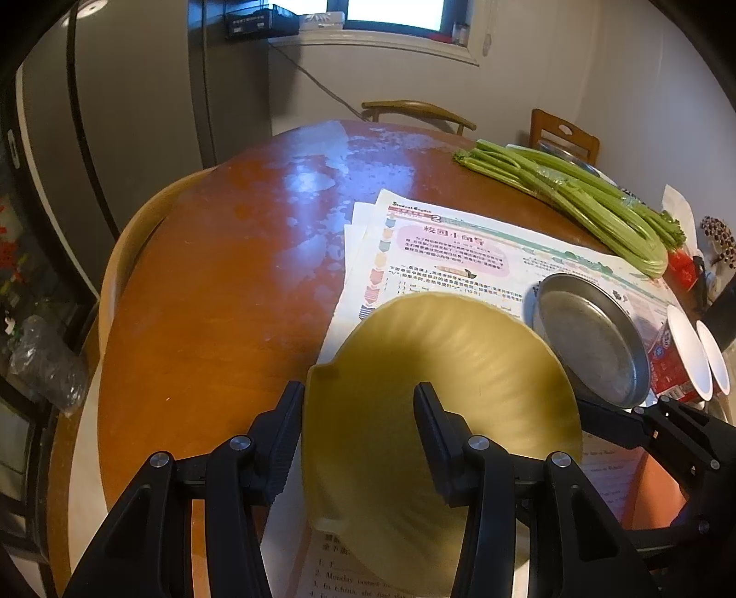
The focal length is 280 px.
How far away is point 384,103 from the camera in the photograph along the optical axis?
3.203 feet

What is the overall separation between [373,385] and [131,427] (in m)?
0.152

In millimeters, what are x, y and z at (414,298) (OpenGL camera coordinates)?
(28, 9, -156)

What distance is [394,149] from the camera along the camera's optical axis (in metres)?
0.416

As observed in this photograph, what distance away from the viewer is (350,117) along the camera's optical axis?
3.497 ft

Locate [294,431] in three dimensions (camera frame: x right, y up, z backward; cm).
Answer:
(-2.5, -4.2, -9.4)

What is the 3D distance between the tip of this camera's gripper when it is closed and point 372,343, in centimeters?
2.4

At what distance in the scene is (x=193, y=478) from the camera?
6.1 cm

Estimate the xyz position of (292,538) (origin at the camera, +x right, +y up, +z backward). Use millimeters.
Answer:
(-33, -105, -100)

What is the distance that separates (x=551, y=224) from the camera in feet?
1.039

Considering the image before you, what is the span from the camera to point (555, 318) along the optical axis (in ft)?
0.661

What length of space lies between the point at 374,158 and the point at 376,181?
0.087 meters

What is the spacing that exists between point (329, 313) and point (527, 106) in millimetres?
1497

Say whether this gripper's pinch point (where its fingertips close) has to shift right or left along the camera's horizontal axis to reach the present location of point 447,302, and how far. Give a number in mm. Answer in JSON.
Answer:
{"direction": "right", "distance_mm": 48}

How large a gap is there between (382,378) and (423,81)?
133.3cm

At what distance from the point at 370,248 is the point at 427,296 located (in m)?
0.094

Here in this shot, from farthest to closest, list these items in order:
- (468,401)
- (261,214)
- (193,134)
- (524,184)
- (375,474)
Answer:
(193,134) → (524,184) → (261,214) → (468,401) → (375,474)

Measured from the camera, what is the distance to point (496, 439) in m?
0.126

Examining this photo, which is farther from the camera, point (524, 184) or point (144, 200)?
point (144, 200)

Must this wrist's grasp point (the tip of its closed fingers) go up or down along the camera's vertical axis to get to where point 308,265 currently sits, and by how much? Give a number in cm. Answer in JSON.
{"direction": "up", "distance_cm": 7.3}

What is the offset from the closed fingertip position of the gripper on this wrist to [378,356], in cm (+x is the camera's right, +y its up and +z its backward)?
(0.8, 1.4, -1.1)

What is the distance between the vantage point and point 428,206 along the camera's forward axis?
29.3 centimetres

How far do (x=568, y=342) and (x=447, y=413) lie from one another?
0.167 meters

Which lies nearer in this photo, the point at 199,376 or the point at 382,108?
the point at 199,376

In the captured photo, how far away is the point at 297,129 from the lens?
0.473 meters

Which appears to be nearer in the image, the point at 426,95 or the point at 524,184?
the point at 524,184

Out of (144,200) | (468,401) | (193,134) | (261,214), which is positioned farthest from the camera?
(144,200)
